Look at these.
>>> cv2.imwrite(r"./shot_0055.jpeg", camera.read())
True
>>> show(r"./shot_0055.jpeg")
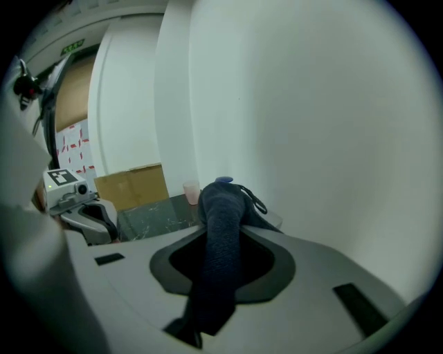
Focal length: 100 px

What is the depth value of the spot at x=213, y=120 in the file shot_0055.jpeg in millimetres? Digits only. 341
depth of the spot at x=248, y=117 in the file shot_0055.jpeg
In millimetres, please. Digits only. 202
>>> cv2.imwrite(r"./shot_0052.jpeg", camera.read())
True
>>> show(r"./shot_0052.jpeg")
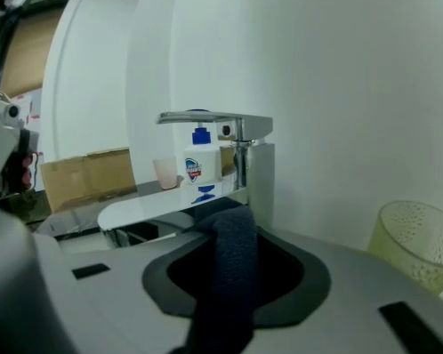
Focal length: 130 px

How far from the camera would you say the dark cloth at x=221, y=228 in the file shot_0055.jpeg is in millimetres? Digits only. 79
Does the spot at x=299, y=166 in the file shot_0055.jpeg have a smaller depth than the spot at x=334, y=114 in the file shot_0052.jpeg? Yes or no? No.
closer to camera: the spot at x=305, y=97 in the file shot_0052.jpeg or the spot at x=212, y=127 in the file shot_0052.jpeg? spot at x=305, y=97 in the file shot_0052.jpeg
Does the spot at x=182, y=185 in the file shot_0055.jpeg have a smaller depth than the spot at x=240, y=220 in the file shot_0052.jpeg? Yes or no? No.
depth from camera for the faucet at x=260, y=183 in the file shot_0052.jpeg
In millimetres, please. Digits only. 119
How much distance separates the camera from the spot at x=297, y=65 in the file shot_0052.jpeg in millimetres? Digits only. 109
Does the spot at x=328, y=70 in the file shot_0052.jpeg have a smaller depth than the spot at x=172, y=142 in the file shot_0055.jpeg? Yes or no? Yes.
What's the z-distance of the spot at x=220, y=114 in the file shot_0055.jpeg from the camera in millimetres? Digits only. 292
